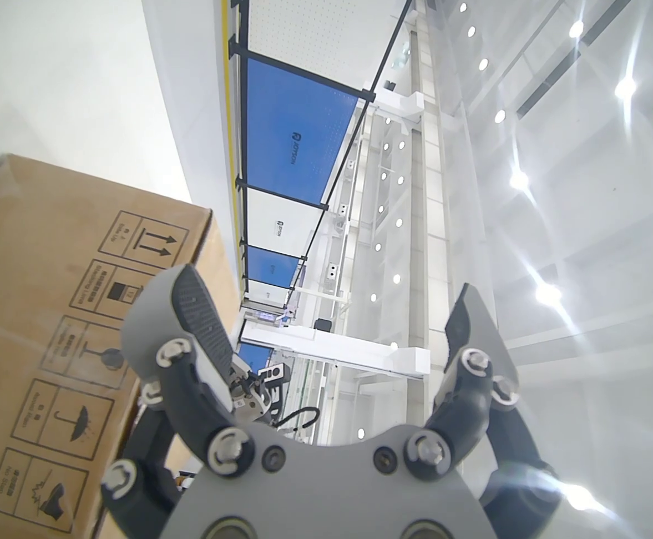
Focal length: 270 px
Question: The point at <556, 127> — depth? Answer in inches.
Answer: 147.7

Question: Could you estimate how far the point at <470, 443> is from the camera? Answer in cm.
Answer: 6.2

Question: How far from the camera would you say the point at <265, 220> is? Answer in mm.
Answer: 3638

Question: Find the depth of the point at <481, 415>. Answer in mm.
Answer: 66

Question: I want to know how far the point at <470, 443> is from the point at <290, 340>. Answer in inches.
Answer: 226.9

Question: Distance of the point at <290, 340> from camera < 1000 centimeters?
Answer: Yes

